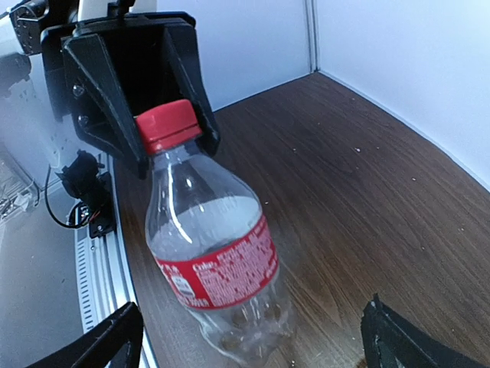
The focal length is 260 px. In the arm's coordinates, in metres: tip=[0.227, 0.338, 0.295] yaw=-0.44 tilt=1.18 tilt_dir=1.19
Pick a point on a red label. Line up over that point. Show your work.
Red label: pixel (218, 254)
Going straight down, the gripper lands at: (285, 362)
Gap right in the picture ≈ -0.012 m
Gap up in the picture ≈ 0.028 m
Picture right, in the arm's axes = (cos(yaw), sin(yaw)) = (cos(-0.44), sin(-0.44)) = (0.905, -0.426)
Picture up, in the arm's axes = (-sin(yaw), cos(yaw)) = (0.426, 0.905)
Move = gap right × picture right + gap up × picture up = -0.012 × (0.905, -0.426) + 0.028 × (0.426, 0.905) = (0.001, 0.030) m
New position = tip + move = (0.227, 0.338) + (0.001, 0.030) = (0.228, 0.368) m
Distance to move = √(0.001² + 0.030²) = 0.030 m
Lined up before the move (within 0.02 m)? 0.030 ≥ 0.02, so no
